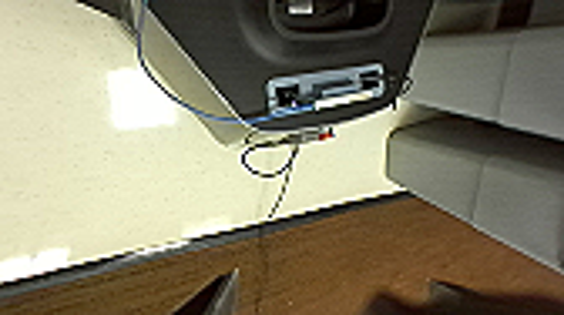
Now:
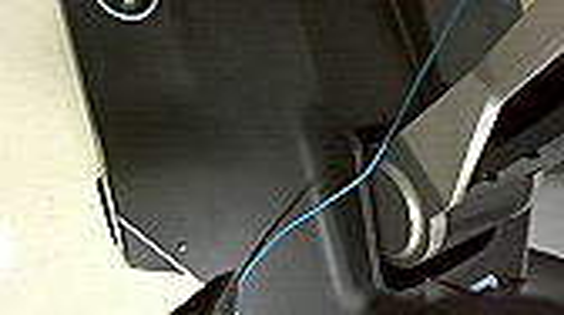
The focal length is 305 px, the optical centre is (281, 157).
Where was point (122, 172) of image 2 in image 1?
out of view
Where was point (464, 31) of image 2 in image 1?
out of view
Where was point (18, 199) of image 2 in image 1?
out of view
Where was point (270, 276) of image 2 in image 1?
out of view
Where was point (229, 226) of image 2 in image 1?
out of view
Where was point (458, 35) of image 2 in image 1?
out of view
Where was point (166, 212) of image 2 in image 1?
out of view
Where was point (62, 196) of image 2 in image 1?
out of view
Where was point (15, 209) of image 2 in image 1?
out of view
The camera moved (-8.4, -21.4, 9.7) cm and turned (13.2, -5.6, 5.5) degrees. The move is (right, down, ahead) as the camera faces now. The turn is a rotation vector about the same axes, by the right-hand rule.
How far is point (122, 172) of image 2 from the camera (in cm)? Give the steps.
Same point in image 1: out of view, so can't triangulate
Depth ≈ 26.3 cm
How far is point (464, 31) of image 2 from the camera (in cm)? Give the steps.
Same point in image 1: out of view, so can't triangulate
Depth ≈ 43.5 cm
